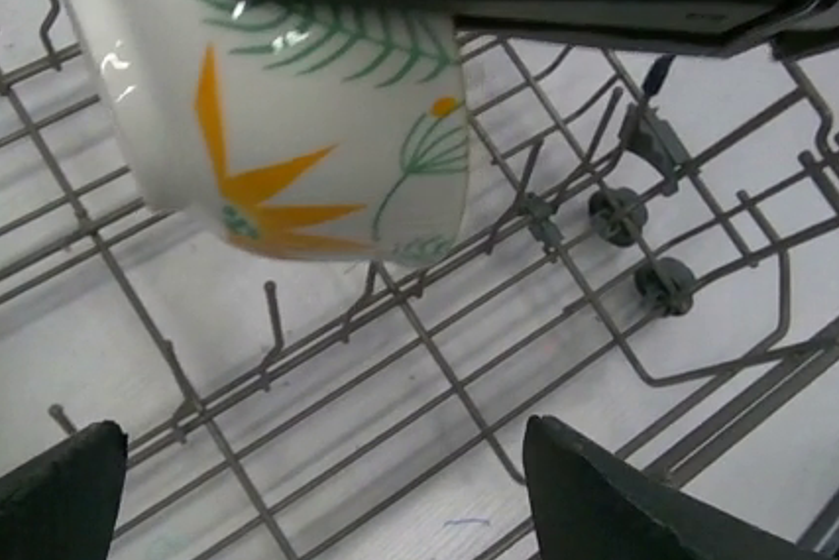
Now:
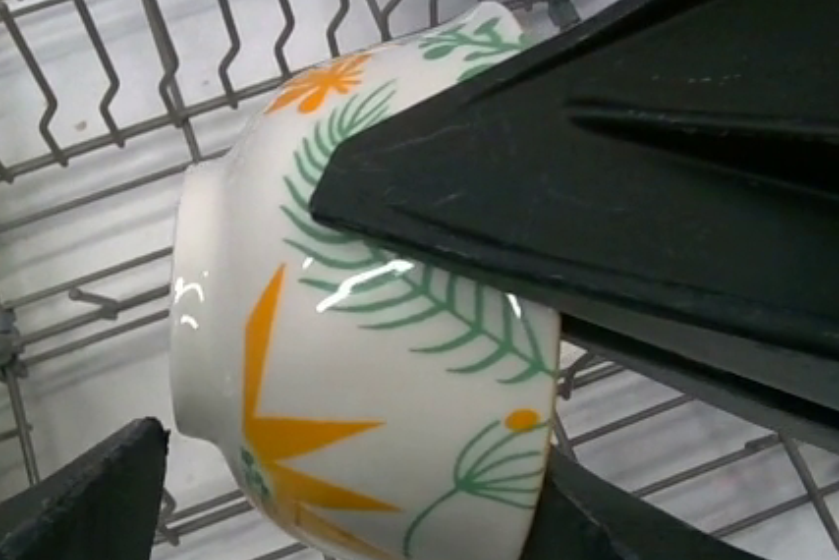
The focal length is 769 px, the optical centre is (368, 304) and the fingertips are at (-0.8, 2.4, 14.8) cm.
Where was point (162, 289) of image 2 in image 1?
[19, 262]
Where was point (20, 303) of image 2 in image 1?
out of view
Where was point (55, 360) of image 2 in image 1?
out of view
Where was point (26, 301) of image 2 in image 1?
out of view
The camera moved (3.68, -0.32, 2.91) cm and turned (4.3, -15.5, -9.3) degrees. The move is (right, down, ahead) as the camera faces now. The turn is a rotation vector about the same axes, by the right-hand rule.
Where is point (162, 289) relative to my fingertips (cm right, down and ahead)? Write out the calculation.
Same point in image 1: (19, 262)
Lens distortion: small
With the camera's turn undone = (19, 262) rotated by (-4.3, 15.5, 9.3) degrees = (253, 286)
Shift in x = 253 − 162 = 91 px
Pixels from centre = 253 − 368 = -115 px
Depth = (focal length × move right − pixels from centre × move ahead) / shift = (769 × 3.68 − (-115) × 2.91) / 91 = (2829.92 − (-334.65)) / 91 = 3164.57 / 91 = 34.8 cm
Right of the camera = (x − centre x) × depth / focal length = (162 − 368) × 34.8 / 769 = -9.3 cm
Down from the camera = (y − centre y) × depth / focal length = (289 − 304) × 34.8 / 769 = -0.7 cm
From the fingertips = (right, down, depth) − fingertips = (-9.3, -0.7, 34.8) − (-0.8, 2.4, 14.8) = (-8.5, -3.1, 20.0) cm
Between the fingers? no
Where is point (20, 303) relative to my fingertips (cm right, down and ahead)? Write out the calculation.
Same point in image 1: out of view, so can't triangulate
Depth ≈ 35.6 cm
Right of the camera = (x − centre x) × depth / focal length = (20 − 368) × 35.6 / 769 = -16.1 cm
Down from the camera = (y − centre y) × depth / focal length = (303 − 304) × 35.6 / 769 = 0.0 cm
From the fingertips = (right, down, depth) − fingertips = (-16.1, 0.0, 35.6) − (-0.8, 2.4, 14.8) = (-15.3, -2.4, 20.8) cm
Between the fingers? no
